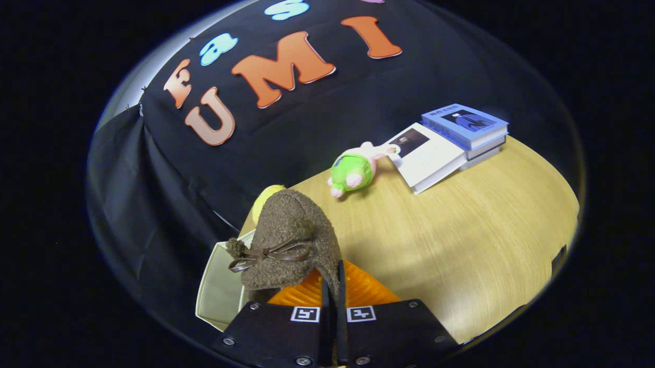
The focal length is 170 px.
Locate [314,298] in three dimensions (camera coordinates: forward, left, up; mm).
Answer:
(82, 9, -79)

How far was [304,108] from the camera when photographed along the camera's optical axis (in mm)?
643

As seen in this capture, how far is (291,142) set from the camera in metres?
0.74

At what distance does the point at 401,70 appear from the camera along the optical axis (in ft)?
1.63

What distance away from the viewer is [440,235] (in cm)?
25.4

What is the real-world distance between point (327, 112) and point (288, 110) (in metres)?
0.16

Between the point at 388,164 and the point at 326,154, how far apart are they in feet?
1.09

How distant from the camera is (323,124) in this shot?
2.242 feet

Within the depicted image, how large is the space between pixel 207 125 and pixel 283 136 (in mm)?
431

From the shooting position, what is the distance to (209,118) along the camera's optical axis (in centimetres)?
64.3

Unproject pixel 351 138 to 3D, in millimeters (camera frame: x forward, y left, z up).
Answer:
(717, -102, 229)

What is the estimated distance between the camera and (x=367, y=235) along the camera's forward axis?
355mm

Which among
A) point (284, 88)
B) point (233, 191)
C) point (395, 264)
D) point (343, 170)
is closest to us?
point (395, 264)

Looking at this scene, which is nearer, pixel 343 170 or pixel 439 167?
pixel 439 167

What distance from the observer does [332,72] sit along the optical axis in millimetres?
539

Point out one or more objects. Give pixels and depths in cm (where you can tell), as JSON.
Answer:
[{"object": "brown fuzzy shoe", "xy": [288, 236]}, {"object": "wooden table", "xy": [465, 231], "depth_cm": 22.6}, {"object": "pale cream storage box", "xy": [218, 288], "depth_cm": 26.5}]

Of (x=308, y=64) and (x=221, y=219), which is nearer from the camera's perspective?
(x=308, y=64)

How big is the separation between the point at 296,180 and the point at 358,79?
0.62 metres
